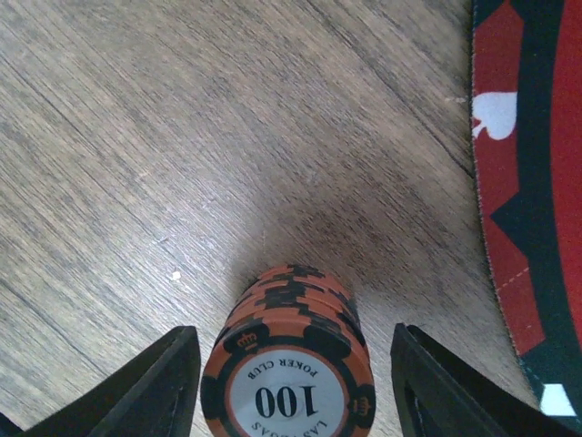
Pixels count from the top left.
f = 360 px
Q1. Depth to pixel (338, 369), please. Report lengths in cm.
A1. 7.6 cm

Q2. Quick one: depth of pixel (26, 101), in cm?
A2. 11.3 cm

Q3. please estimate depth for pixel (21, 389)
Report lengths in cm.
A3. 13.2 cm

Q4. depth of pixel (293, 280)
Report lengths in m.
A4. 0.100 m

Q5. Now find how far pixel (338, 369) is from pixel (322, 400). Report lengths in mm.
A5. 8 mm

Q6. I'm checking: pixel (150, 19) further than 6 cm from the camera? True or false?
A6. True

